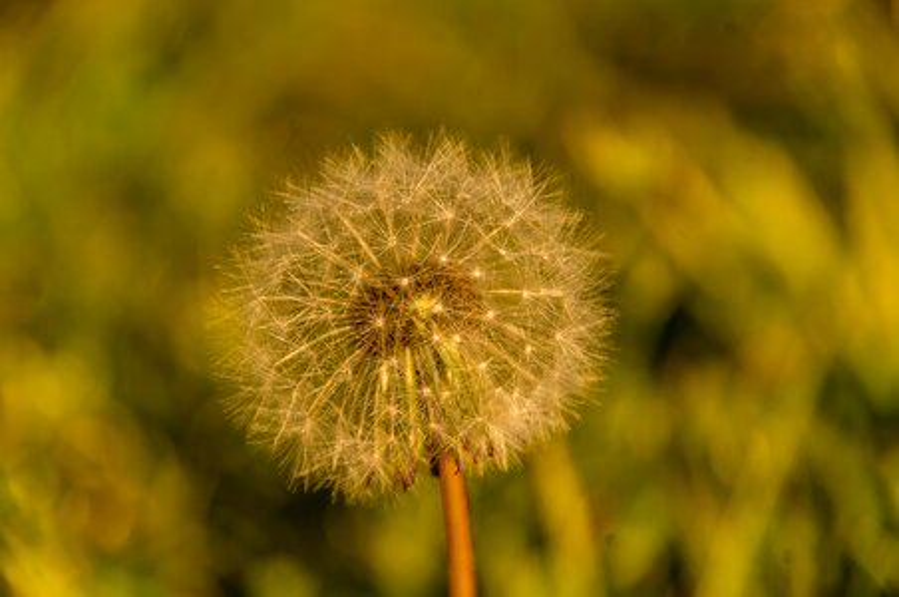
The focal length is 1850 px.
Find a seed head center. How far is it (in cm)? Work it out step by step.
Position in the image: (414, 307)
Opposite edges: (351, 323), (480, 293)
Size in pixels = √((480 − 351)² + (323 − 293)²) = 132 px
Actual size ≈ 1.5 cm
Distance = focal length × actual size ÷ size in pixels = 1850 × 1.5 ÷ 132 = 21.0 cm
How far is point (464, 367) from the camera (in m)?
0.210
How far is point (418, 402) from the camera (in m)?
0.208
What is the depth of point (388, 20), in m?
0.280
